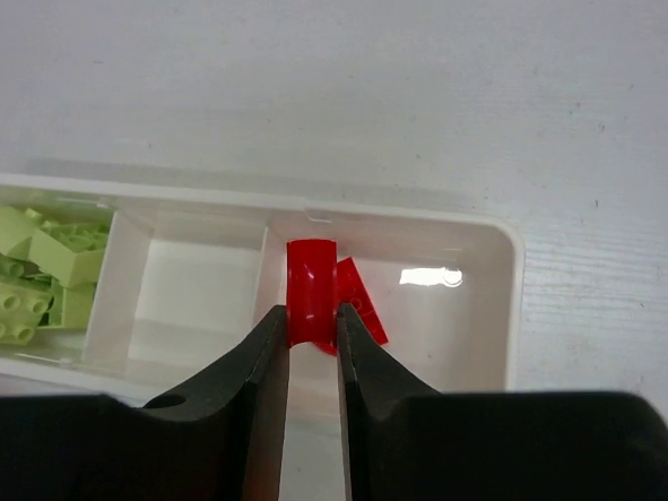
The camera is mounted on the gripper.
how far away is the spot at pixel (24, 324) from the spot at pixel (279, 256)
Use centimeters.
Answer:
Approximately 14.1 centimeters
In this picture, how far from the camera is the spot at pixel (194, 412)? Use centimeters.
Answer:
Approximately 6.5 centimeters
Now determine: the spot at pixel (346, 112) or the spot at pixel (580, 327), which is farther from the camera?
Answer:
The spot at pixel (346, 112)
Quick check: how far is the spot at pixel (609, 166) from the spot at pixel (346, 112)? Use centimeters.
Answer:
Approximately 15.3 centimeters
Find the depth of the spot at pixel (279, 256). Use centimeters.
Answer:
Approximately 24.5 centimeters
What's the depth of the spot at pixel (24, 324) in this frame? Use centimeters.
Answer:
Approximately 23.4 centimeters
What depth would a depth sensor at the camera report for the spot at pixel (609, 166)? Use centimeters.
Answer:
Approximately 24.7 centimeters
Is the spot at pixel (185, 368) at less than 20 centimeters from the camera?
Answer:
No
